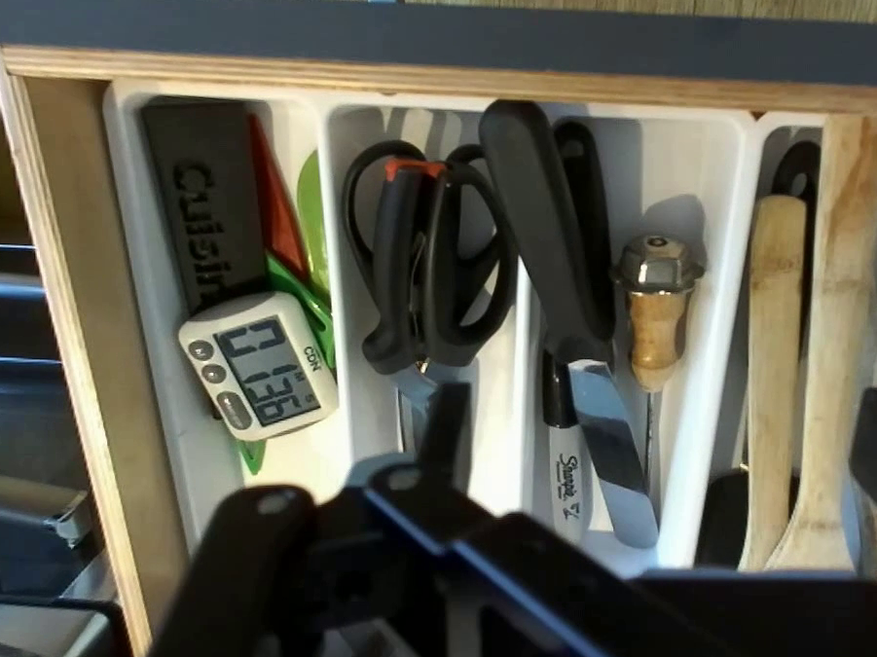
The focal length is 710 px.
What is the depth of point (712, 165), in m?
0.34
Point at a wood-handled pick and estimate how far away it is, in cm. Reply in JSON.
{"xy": [658, 320], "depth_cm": 35.0}
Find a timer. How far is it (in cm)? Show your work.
Location: (260, 362)
Edges: (205, 391), (317, 340)
Size in pixels = sqrt((317 - 205)^2 + (391 - 340)^2) = 123 px
Real size ≈ 6.4 cm
Distance from the camera = focal length * real size / size in pixels = 710 * 6.4 / 123 = 36.9 cm
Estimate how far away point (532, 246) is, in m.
0.31
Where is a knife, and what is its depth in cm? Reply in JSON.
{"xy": [528, 223], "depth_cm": 30.2}
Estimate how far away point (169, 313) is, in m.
0.36
